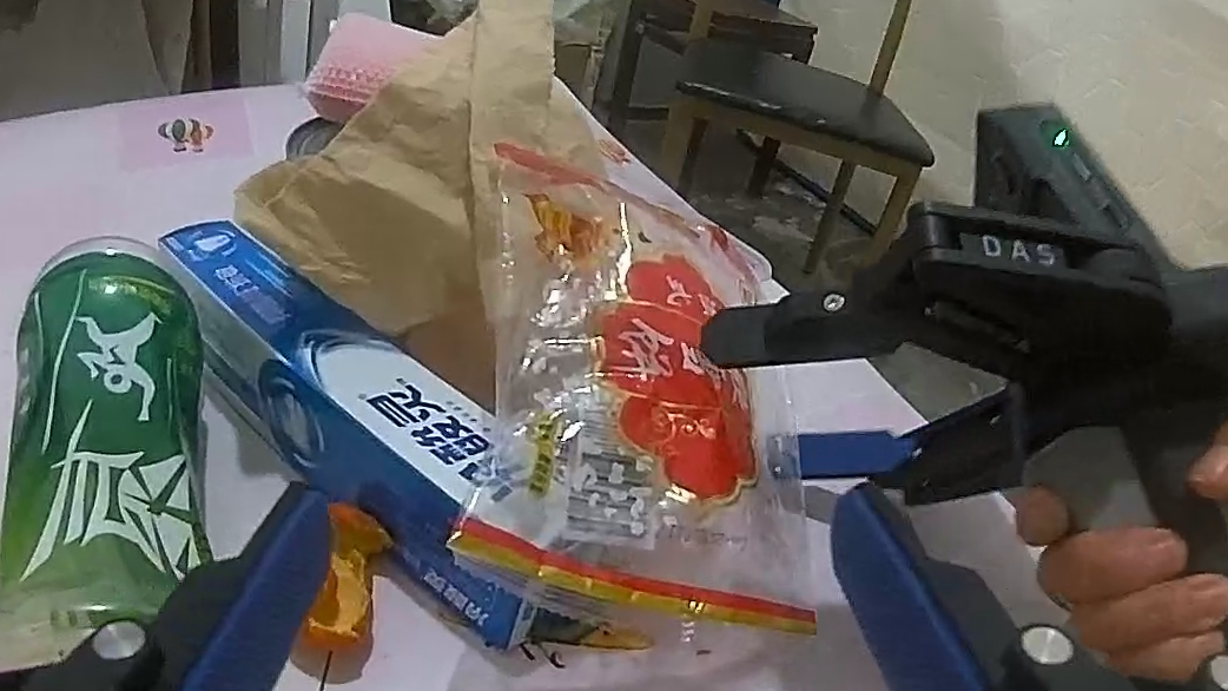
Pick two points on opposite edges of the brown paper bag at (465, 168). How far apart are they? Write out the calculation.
Physical span: about 10.7 cm
Endpoints: (353, 310), (552, 59)
Span in the image = sqrt((552 - 353)^2 + (310 - 59)^2) = 320 px
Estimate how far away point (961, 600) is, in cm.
7.8
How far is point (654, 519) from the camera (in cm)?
18.4
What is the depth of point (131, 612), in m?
0.124
